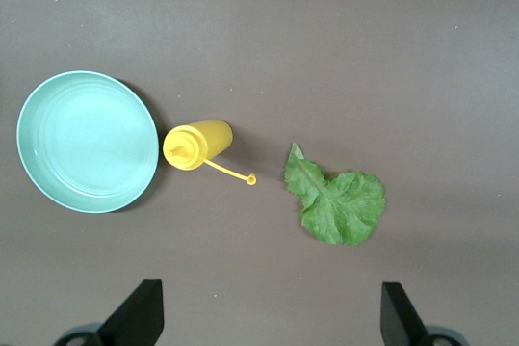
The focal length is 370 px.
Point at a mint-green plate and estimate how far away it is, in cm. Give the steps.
Position in the image: (87, 133)
Endpoints: (88, 71), (88, 212)
Apparent size = 212 - 71 = 141 px
Physical size: about 19.8 cm
Distance from the camera = focal length * physical size / apparent size = 370 * 19.8 / 141 = 52.0 cm
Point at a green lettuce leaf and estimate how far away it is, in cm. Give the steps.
Position in the image: (346, 205)
Endpoints: (286, 183), (377, 220)
Apparent size = sqrt((377 - 286)^2 + (220 - 183)^2) = 98 px
Physical size: about 14.2 cm
Distance from the camera = focal length * physical size / apparent size = 370 * 14.2 / 98 = 53.6 cm
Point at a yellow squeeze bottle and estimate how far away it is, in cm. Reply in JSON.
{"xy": [192, 144], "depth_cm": 38.1}
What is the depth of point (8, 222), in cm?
56.1
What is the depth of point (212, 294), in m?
0.571
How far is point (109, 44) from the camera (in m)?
0.514
